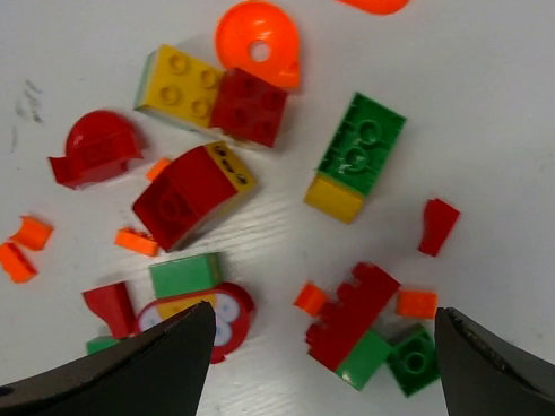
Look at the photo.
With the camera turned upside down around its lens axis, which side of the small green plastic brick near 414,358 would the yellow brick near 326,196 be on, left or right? right
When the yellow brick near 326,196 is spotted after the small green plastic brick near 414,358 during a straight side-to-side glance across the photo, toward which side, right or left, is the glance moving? left
